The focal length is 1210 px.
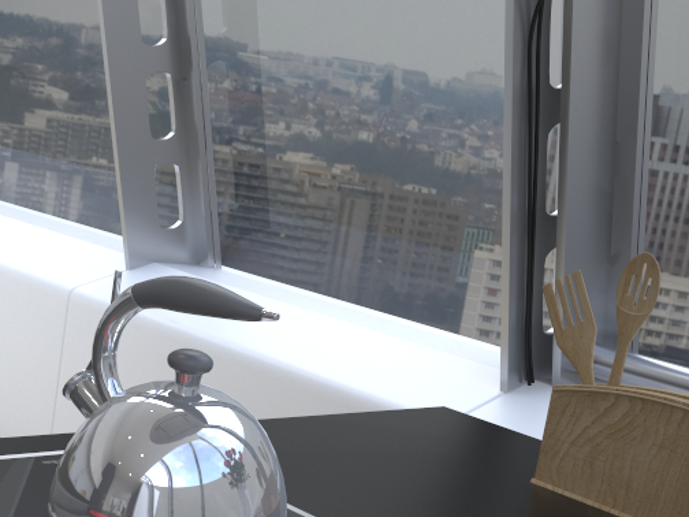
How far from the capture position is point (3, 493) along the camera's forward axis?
1.11 metres

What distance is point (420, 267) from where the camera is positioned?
3.43m

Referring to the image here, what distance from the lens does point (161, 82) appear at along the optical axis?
13.4ft

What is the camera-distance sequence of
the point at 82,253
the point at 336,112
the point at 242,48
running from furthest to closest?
the point at 82,253, the point at 242,48, the point at 336,112

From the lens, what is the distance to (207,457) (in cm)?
103

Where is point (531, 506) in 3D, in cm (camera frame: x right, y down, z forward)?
(21, 28, 137)

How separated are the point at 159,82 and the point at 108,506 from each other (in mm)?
3204

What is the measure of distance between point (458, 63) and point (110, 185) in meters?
1.74

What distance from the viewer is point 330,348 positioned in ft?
10.5

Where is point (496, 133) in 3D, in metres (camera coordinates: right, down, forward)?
(0.39, -0.31, 3.13)

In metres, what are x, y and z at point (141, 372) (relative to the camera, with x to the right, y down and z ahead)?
(-0.60, 0.33, 3.52)

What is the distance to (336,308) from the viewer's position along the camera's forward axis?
3.63 meters

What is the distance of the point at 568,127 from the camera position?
8.89ft

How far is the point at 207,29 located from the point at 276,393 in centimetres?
131

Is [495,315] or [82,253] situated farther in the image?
[82,253]

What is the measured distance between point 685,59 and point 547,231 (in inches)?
19.0

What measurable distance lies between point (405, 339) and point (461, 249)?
11.5 inches

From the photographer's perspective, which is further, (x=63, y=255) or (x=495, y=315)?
(x=63, y=255)

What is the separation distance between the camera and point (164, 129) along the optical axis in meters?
4.13

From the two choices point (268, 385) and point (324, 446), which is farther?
point (268, 385)

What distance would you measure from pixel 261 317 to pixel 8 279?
3.17 meters

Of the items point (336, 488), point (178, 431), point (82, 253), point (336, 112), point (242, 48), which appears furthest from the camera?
point (82, 253)

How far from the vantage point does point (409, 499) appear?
1320 millimetres
